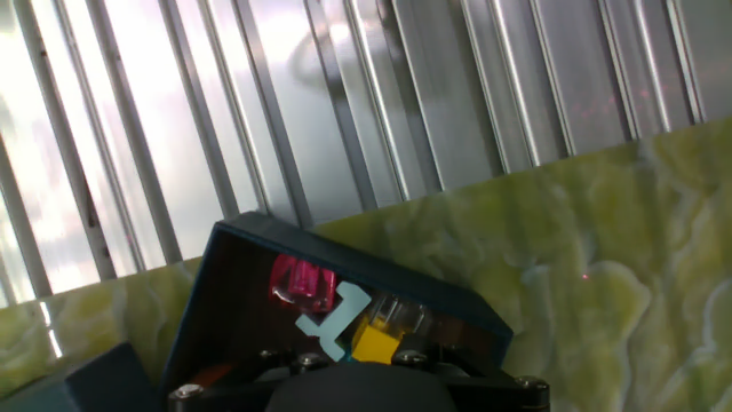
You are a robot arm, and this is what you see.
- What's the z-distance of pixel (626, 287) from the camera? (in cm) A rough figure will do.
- 31 cm or so.
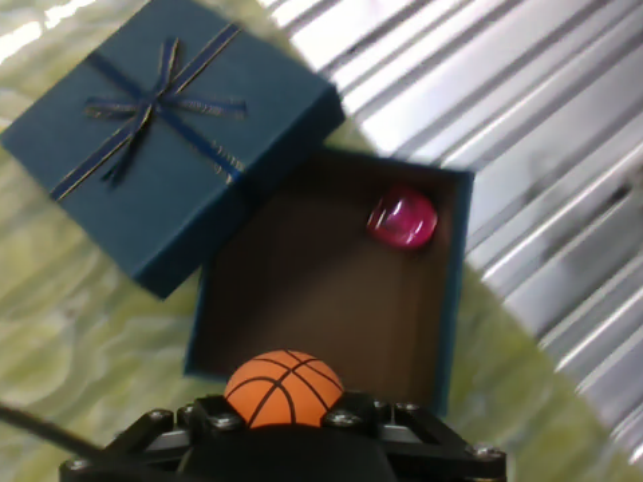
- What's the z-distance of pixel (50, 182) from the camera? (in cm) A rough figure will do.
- 33 cm or so.
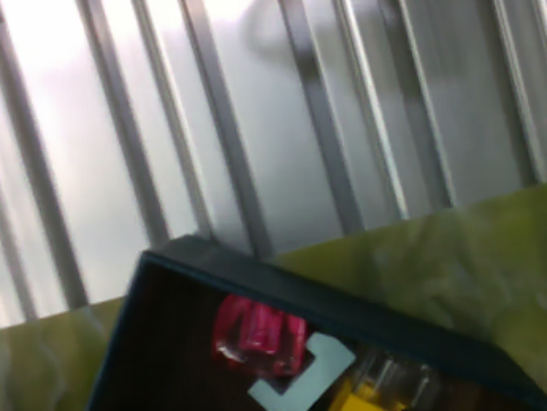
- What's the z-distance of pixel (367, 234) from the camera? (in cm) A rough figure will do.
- 30 cm or so.
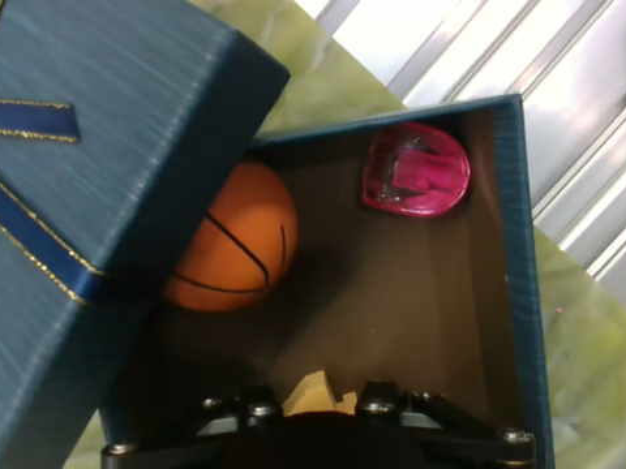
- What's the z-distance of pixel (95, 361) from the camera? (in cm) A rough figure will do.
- 17 cm or so.
